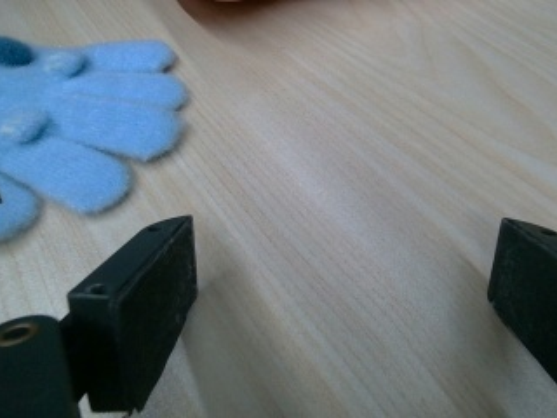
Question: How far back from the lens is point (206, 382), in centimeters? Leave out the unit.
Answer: 9.4

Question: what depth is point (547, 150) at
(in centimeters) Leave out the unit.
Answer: 11.9

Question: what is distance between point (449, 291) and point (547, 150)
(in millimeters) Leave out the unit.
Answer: 63

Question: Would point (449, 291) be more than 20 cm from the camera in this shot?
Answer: no

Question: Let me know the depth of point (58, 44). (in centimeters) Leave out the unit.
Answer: 16.1

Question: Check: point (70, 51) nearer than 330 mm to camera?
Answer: yes

